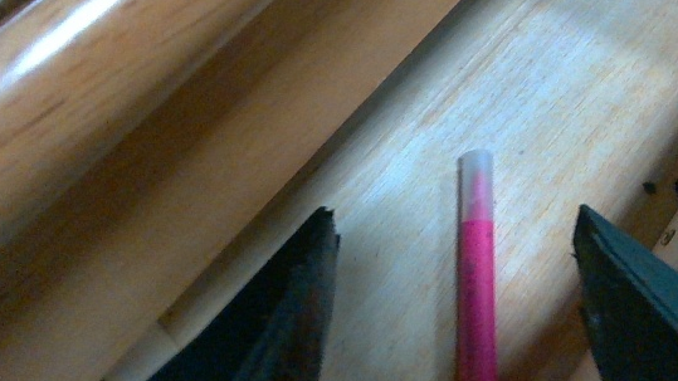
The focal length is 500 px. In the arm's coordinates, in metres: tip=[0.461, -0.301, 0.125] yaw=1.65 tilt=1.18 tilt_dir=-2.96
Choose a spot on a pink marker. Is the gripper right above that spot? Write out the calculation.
Pink marker: at (476, 299)
Going straight down, the gripper lands at: (486, 364)
Offset right in the image ≈ -0.002 m
Offset up in the image ≈ 0.025 m
Image right, in the arm's axes = (cos(yaw), sin(yaw)) = (cos(1.65), sin(1.65)) = (-0.079, 0.997)
Image up, in the arm's axes = (-sin(yaw), cos(yaw)) = (-0.997, -0.079)
Move = offset right × image right + offset up × image up = -0.002 × (-0.079, 0.997) + 0.025 × (-0.997, -0.079) = (-0.025, -0.004) m
New position = tip + move = (0.461, -0.301) + (-0.025, -0.004) = (0.436, -0.305) m
Distance to move = √((-0.025)² + (-0.004)²) = 0.025 m
Lined up (within 0.02 m)? 0.025 ≥ 0.02, so no
